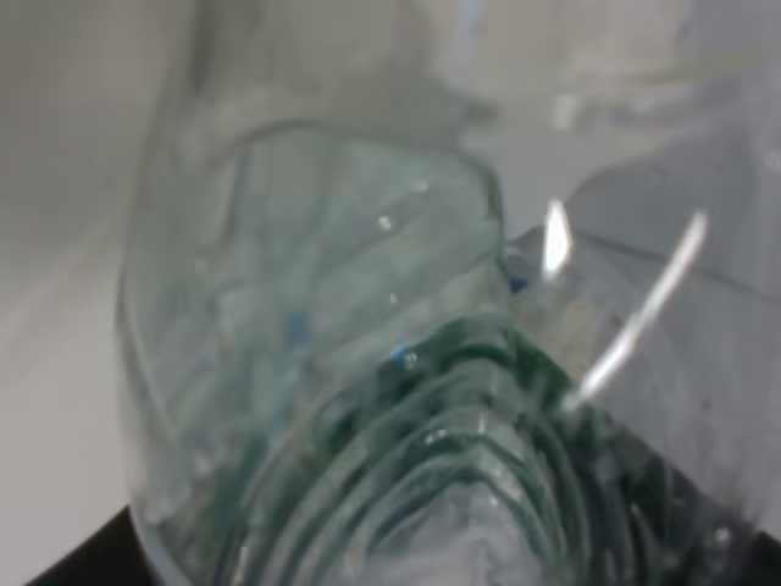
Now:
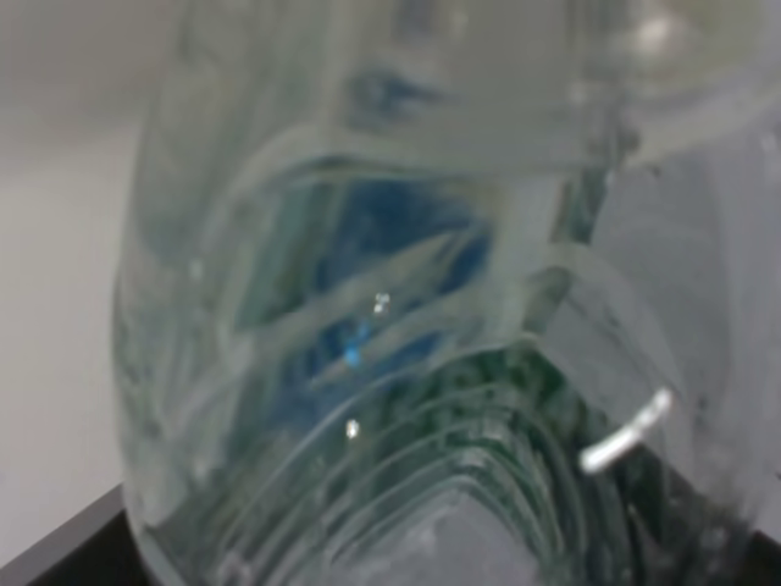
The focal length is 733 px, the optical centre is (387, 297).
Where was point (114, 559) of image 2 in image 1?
on the gripper
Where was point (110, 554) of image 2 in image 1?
on the gripper
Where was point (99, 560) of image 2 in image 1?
on the gripper
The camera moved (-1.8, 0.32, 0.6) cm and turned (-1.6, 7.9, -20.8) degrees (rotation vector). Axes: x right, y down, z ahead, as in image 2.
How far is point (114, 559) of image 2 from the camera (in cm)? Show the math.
Match in image 1: it moves with the camera, so can't triangulate
Depth by eye ≈ 10.1 cm
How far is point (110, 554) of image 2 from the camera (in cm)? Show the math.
Match in image 1: it moves with the camera, so can't triangulate
Depth by eye ≈ 10.0 cm
